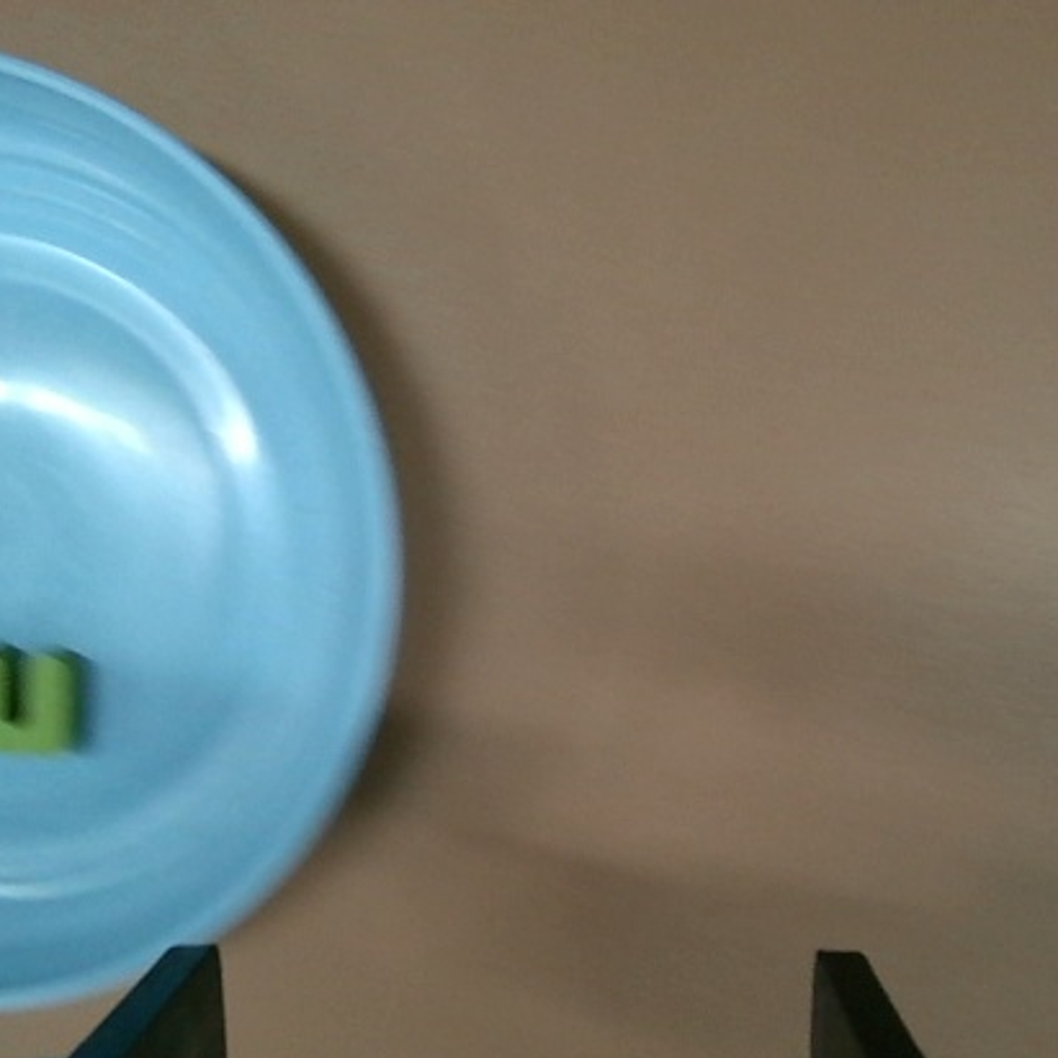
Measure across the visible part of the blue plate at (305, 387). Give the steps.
Physical size ≈ 18.4 cm
Edge pixels: (74, 83), (74, 994)
Apparent size = 994 - 83 = 911 px
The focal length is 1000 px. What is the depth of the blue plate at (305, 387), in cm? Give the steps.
Distance = focal length × physical size / apparent size = 1000 × 18.4 / 911 = 20.2 cm
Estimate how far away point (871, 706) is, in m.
0.227
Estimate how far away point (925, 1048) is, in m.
0.238
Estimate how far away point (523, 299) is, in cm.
21.6
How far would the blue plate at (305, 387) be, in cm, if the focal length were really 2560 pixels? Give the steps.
Distance = focal length × physical size / apparent size = 2560 × 18.4 / 911 = 51.7 cm
